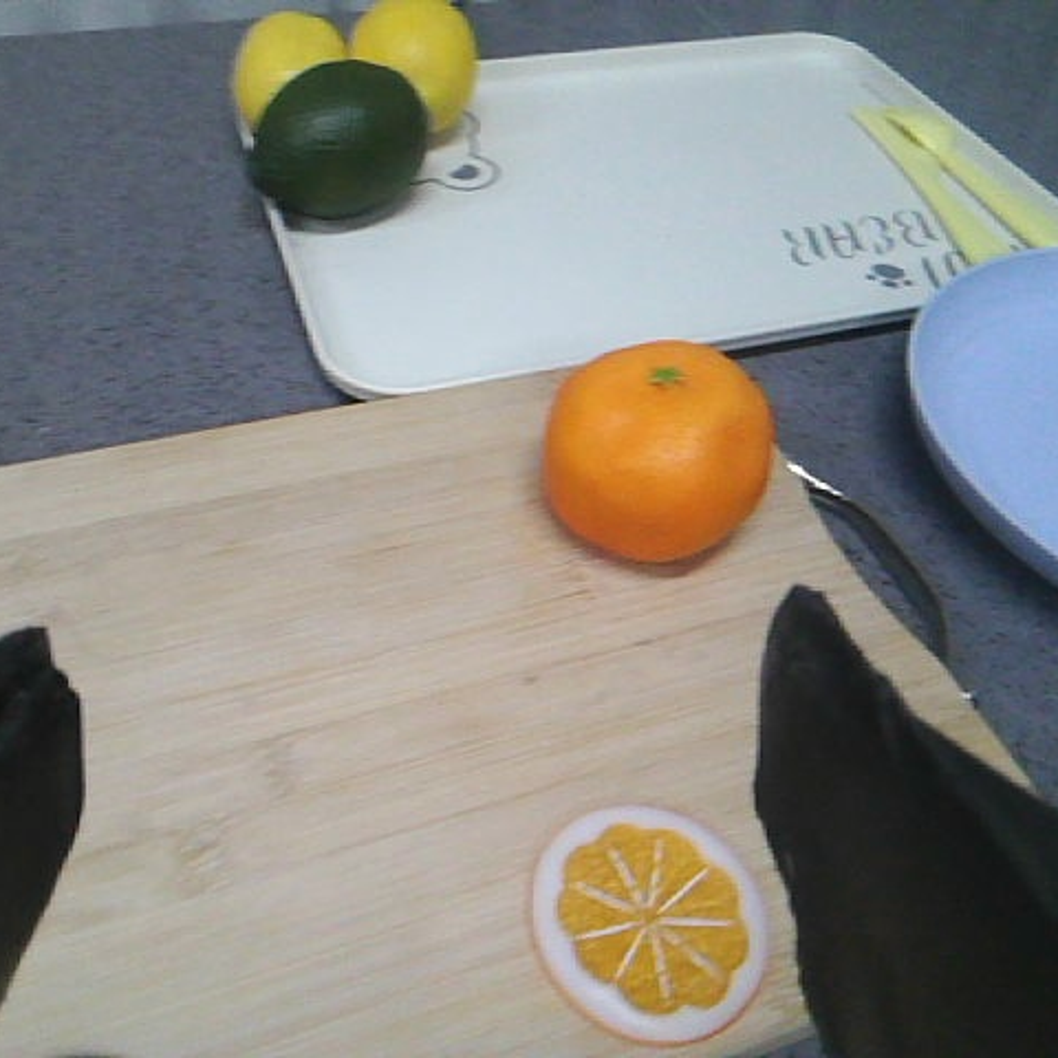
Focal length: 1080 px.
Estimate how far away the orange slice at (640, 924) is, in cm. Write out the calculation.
Physical size ≈ 5.8 cm
Edge pixels: (534, 924), (765, 924)
Apparent size = 765 − 534 = 231 px
Distance = focal length × physical size / apparent size = 1080 × 5.8 / 231 = 27.1 cm
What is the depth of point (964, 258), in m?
0.514
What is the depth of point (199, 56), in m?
0.632
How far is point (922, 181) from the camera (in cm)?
56.0
